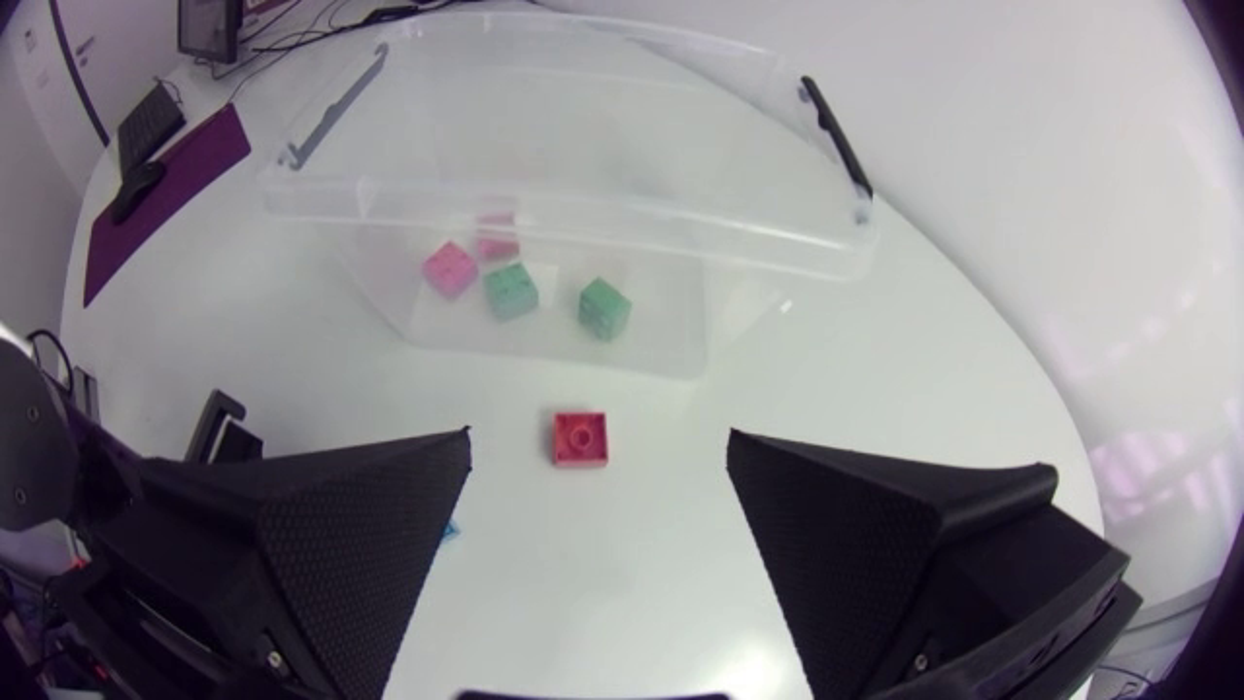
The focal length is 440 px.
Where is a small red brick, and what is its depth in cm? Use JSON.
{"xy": [578, 438], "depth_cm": 26.9}
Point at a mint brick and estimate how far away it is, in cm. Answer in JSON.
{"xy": [512, 292], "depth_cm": 22.8}
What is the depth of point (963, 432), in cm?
30.8
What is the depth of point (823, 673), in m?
0.061
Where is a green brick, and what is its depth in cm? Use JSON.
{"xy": [605, 308], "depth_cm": 23.2}
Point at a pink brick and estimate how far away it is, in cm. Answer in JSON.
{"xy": [449, 271], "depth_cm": 21.4}
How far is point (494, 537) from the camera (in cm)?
24.5
